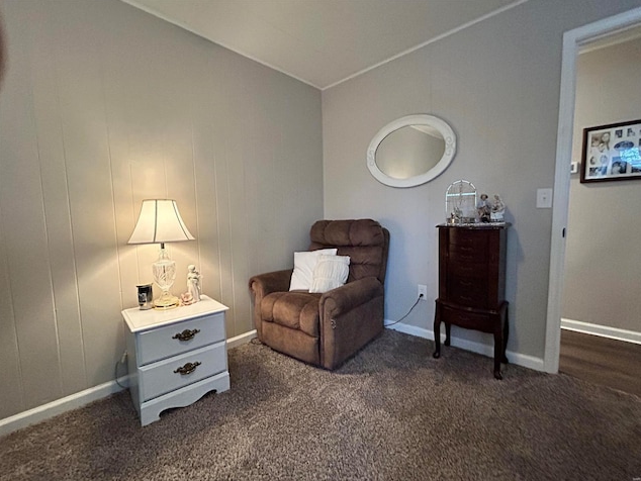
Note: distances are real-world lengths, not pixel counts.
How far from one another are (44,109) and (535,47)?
112 inches

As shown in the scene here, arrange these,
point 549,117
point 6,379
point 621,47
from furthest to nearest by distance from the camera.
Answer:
point 621,47 > point 549,117 > point 6,379

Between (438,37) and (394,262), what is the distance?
1.79 m

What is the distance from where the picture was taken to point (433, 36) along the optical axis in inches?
84.9

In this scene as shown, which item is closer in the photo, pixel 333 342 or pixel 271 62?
pixel 333 342

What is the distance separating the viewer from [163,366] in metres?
1.53

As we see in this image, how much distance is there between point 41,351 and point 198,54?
211 cm

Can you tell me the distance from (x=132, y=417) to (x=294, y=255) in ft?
5.11

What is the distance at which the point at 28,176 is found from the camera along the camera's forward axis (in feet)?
4.83

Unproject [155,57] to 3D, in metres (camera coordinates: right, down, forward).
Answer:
(-1.09, -1.21, 1.89)

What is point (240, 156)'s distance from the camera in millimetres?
2361

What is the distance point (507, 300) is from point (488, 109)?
4.37 ft

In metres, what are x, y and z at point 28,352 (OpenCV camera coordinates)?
(-1.53, 0.59, 1.51)

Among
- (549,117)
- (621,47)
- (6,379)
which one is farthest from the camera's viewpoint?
(621,47)

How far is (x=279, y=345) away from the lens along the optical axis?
7.05 feet

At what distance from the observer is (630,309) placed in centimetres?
230

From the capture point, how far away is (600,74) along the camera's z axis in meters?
2.35

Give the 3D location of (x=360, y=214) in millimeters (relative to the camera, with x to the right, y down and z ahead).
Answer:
(390, -252, 2799)

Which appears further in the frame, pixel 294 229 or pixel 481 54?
pixel 294 229

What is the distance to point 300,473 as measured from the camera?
3.85ft

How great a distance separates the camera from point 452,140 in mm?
2148

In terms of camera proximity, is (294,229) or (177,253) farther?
(294,229)

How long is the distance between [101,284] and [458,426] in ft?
6.93
